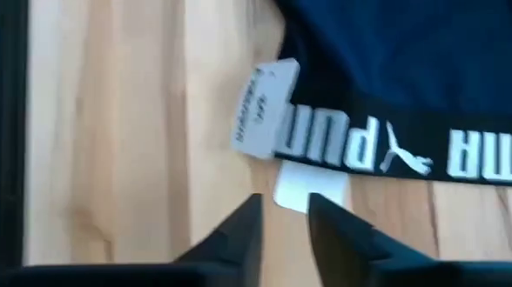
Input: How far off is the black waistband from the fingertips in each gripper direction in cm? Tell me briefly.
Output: Should be 6.3cm to the right, 0.6cm up and 4.7cm forward.
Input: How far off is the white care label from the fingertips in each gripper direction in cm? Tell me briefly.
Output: Should be 1.2cm to the left, 2.7cm up and 6.0cm forward.
